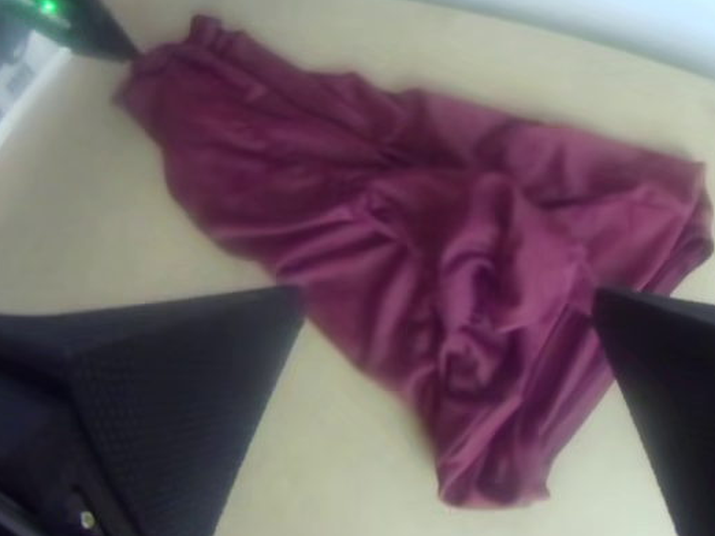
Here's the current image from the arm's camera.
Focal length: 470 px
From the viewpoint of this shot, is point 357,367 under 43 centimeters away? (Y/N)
Y

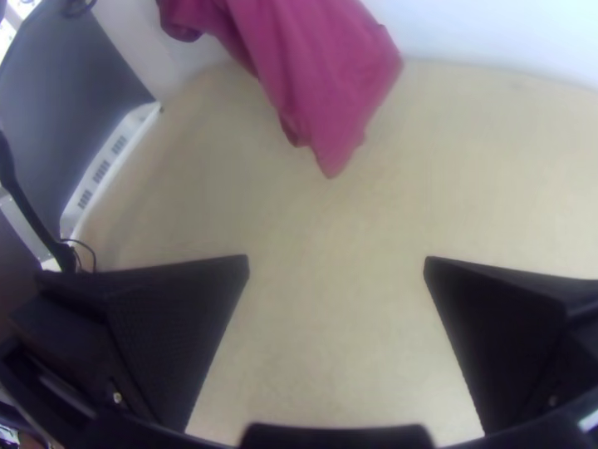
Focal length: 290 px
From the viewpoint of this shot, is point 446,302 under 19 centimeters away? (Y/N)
Y

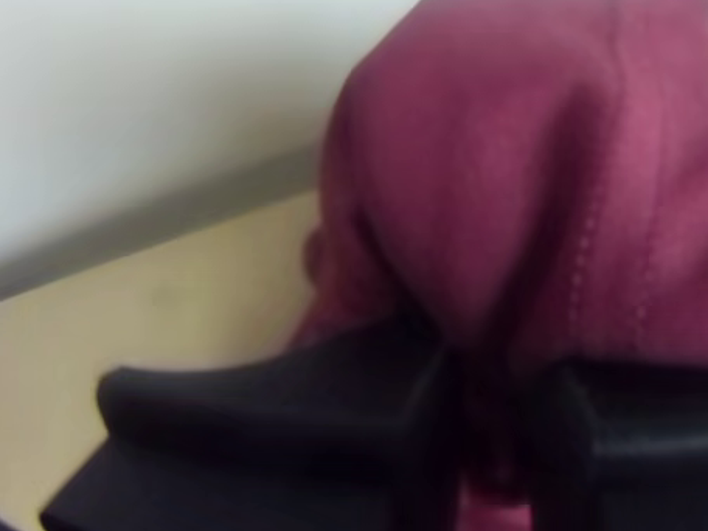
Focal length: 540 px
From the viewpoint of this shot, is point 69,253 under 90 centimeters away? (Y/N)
Y

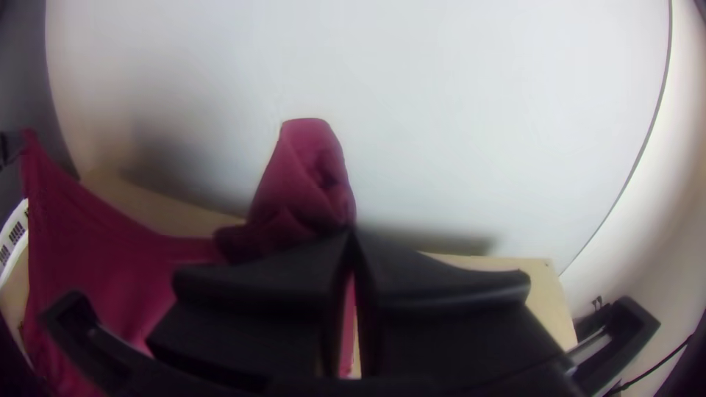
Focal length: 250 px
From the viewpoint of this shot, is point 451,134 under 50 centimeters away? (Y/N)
Y

